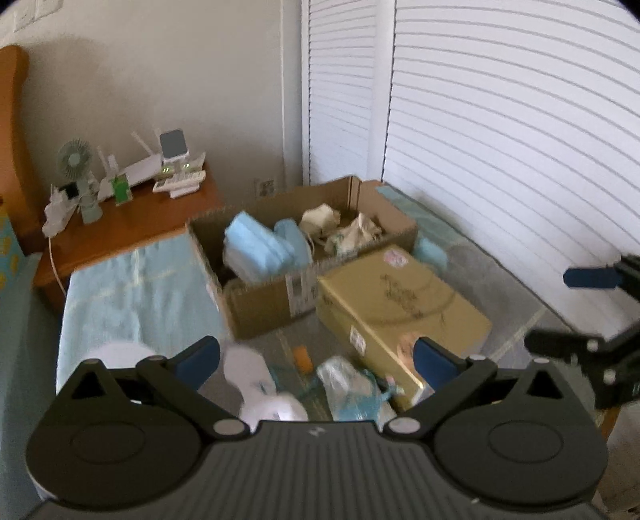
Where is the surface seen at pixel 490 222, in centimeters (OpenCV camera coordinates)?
(25.3, -6.8, 37.7)

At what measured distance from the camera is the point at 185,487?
0.131 ft

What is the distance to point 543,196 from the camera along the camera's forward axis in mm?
282

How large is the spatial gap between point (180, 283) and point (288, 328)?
152mm

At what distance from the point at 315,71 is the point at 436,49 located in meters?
0.504

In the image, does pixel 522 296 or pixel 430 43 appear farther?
pixel 430 43

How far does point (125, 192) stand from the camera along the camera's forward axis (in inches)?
24.14

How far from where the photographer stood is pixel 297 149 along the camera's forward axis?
0.974m

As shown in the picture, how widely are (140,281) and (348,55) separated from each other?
64.7 cm

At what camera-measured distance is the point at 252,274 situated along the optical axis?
0.922ft

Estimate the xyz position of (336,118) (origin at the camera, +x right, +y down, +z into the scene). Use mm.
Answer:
(55, -403, 726)

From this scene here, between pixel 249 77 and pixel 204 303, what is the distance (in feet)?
2.553

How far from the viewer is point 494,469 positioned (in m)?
0.041

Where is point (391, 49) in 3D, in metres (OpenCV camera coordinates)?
(0.133, -0.386, 0.409)

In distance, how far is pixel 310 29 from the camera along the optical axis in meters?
0.670

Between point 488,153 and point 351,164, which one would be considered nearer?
point 488,153

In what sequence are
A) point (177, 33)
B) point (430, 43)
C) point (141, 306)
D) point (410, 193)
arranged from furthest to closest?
point (177, 33)
point (410, 193)
point (430, 43)
point (141, 306)

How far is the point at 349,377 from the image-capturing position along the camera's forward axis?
8.81 inches

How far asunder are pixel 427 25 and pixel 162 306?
551 millimetres

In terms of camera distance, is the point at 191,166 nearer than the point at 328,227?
No

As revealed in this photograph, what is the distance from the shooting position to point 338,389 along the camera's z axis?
0.220 m

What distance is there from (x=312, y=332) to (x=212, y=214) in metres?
0.173

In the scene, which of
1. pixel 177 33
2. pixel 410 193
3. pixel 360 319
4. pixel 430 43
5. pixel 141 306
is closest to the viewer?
pixel 360 319
